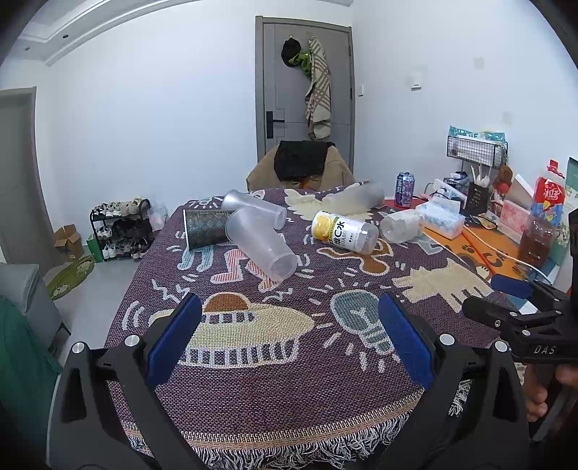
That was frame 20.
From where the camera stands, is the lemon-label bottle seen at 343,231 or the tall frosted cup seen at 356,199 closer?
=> lemon-label bottle
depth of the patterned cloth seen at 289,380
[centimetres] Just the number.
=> 20.2
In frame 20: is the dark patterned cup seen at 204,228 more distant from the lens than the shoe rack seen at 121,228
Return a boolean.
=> False
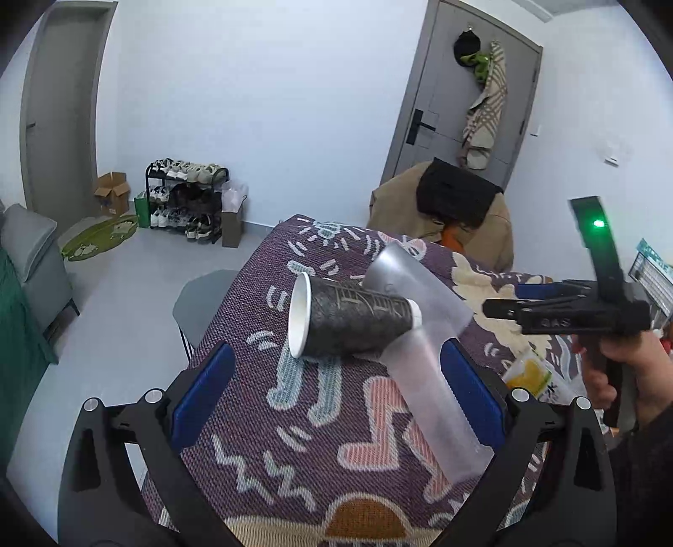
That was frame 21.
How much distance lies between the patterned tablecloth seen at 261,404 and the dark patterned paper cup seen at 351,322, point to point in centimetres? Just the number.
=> 11.5
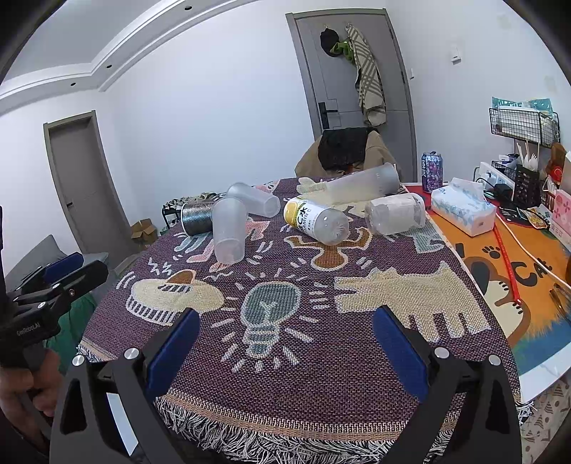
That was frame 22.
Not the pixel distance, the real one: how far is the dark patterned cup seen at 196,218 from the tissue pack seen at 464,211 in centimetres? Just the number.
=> 58.5
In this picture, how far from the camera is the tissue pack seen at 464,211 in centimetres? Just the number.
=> 30.7
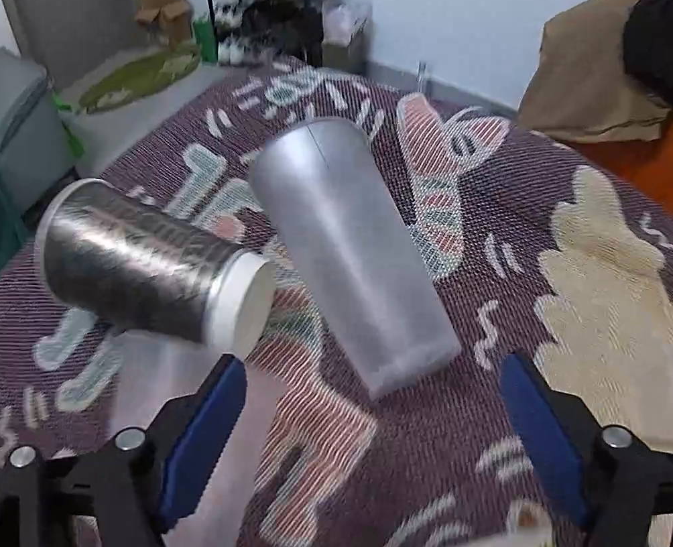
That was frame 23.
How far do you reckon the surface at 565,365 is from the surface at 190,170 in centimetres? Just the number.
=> 32.1
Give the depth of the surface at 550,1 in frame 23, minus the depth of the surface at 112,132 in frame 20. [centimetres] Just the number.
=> -32.7
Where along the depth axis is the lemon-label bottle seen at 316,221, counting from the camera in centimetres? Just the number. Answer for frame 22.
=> 35.7
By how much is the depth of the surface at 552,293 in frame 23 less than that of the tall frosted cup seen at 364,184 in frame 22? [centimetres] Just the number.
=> 25.7
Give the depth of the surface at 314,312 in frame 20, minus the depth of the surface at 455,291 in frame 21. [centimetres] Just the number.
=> -14.7
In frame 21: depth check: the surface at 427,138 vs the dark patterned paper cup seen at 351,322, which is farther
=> surface at 427,138
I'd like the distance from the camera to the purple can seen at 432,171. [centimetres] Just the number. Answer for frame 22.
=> 46.6
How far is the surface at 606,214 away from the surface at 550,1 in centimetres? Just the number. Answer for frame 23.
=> 129.0
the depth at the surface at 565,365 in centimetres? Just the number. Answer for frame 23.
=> 22.6
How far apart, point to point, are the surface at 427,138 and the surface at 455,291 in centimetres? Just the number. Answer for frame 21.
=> 134.6
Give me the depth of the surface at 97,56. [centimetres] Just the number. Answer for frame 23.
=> 200.9
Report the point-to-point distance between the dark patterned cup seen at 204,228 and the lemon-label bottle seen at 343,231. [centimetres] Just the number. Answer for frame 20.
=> 27.6
